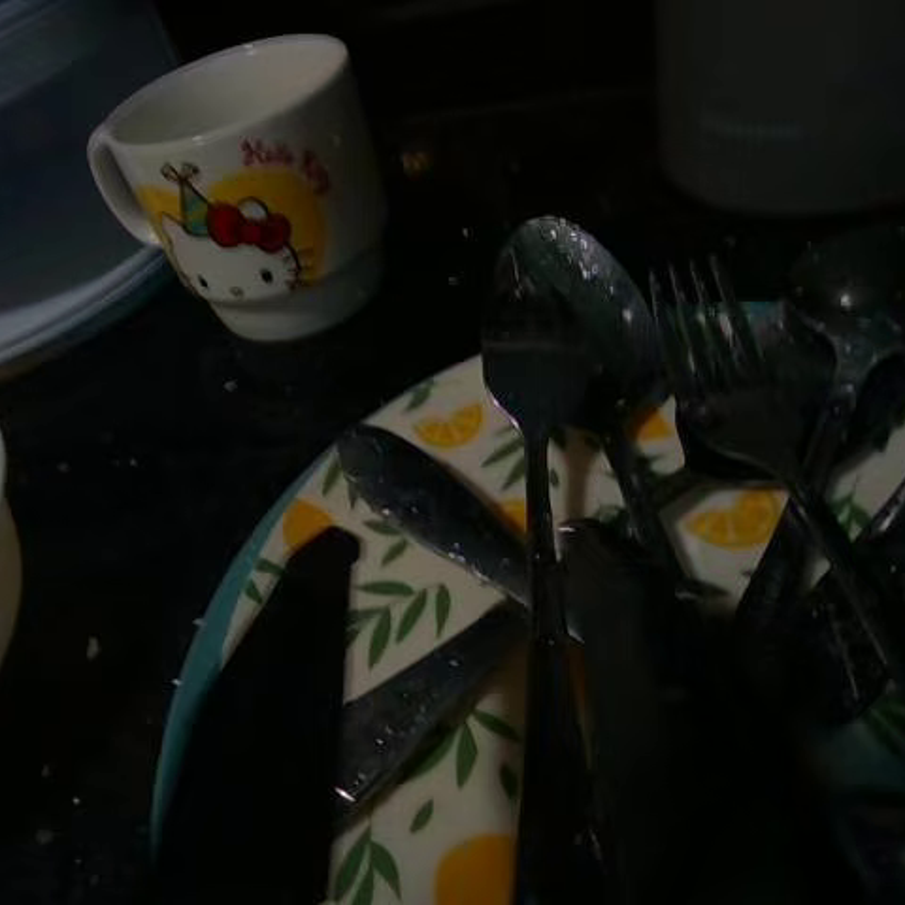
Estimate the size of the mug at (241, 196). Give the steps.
Physical size: about 10.8 cm
Endpoints: (204, 56), (281, 342)
Size in the image = sqrt((281 - 204)^2 + (342 - 56)^2) = 296 px
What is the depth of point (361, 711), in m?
0.148
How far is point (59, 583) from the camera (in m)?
0.223
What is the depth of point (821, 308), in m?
0.187
